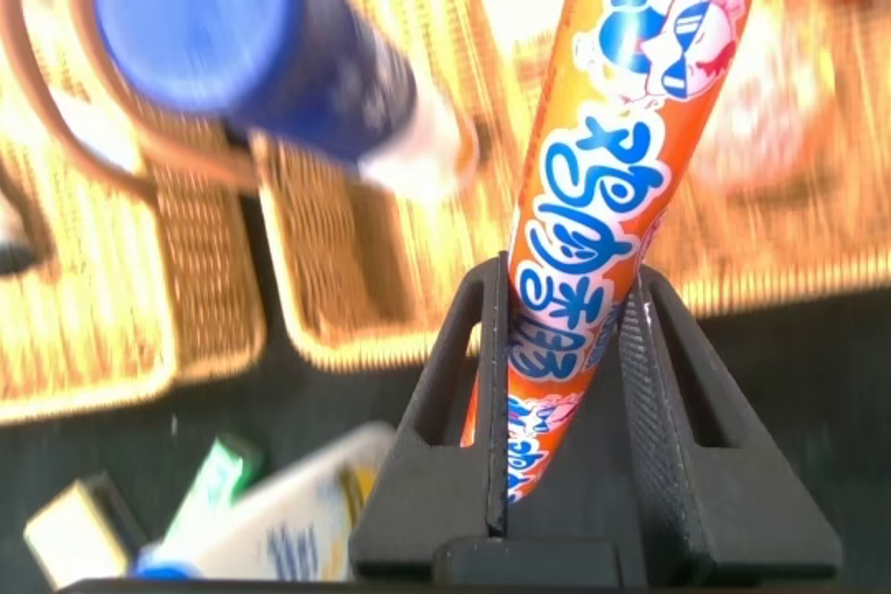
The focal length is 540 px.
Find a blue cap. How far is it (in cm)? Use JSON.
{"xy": [200, 50], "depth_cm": 11.2}
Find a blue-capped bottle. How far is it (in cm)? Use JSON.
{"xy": [284, 66], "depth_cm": 11.5}
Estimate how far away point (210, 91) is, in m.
0.11
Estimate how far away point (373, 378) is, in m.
0.32
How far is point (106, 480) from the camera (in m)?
0.38
